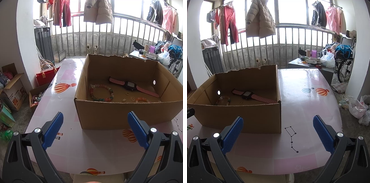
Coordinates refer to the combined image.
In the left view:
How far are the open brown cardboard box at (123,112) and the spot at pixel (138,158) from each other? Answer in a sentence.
The real-world distance between the open brown cardboard box at (123,112) and the spot at pixel (138,158) is approximately 12.7 cm.

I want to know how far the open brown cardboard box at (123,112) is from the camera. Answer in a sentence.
Looking through the camera, the open brown cardboard box at (123,112) is about 14.0 cm away.

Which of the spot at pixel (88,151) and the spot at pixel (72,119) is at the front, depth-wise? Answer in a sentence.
Of the spot at pixel (88,151) and the spot at pixel (72,119), the one in front from the camera's view is the spot at pixel (88,151).

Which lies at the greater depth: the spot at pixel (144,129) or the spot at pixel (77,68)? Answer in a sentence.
Comparing the spot at pixel (77,68) and the spot at pixel (144,129), the more distant object is the spot at pixel (77,68).

